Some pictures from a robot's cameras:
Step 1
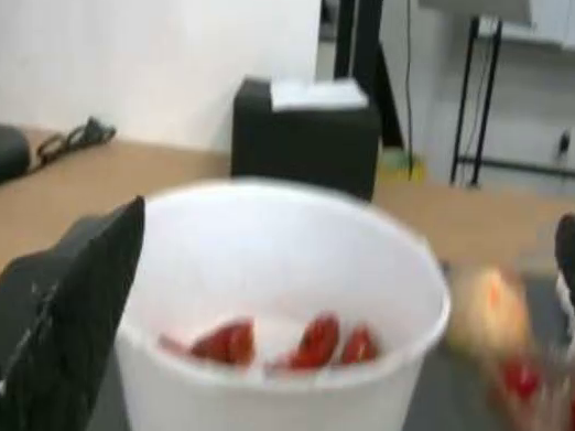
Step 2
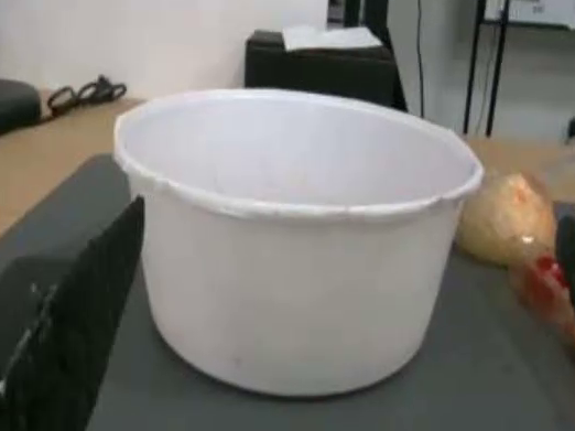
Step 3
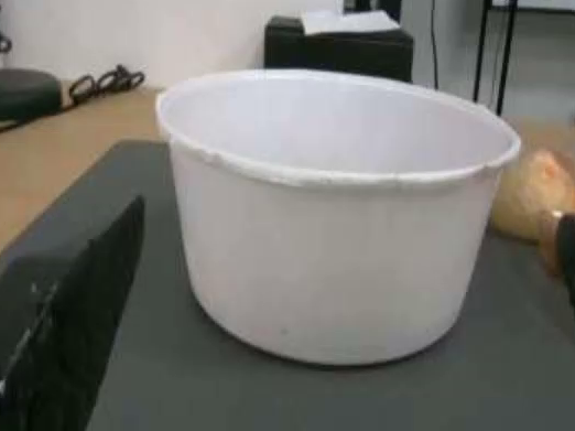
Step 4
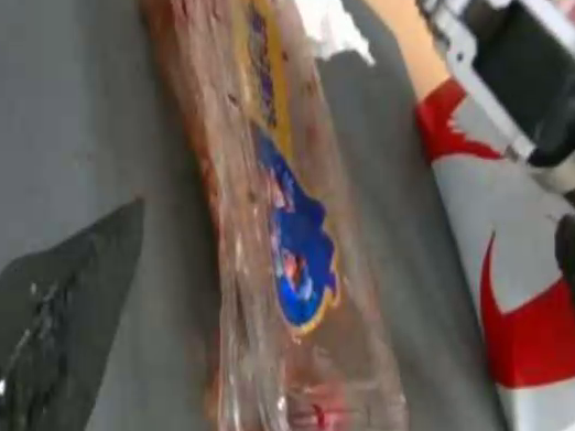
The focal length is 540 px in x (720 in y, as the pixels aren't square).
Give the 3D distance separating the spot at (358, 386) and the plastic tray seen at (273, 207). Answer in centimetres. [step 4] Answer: 6.0 cm
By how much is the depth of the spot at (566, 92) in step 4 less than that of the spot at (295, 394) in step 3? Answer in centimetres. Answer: 7.3 cm
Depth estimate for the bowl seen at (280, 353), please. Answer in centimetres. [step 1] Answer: 41.3 cm
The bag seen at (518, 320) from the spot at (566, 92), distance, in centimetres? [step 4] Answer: 22.8 cm
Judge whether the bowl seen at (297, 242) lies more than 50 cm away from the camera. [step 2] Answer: no
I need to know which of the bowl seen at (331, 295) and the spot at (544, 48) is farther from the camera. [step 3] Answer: the spot at (544, 48)
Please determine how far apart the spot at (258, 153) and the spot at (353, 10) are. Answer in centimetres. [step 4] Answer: 35.3 cm
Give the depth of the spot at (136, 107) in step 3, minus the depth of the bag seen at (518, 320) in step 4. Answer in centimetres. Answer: 33.2 cm
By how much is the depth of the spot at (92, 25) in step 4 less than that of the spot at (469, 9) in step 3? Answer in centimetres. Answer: 244.1 cm
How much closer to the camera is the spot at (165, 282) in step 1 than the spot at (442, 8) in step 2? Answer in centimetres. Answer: 225.2 cm
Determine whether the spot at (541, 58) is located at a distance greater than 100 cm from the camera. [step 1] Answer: yes
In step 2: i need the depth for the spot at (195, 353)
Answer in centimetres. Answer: 27.8 cm
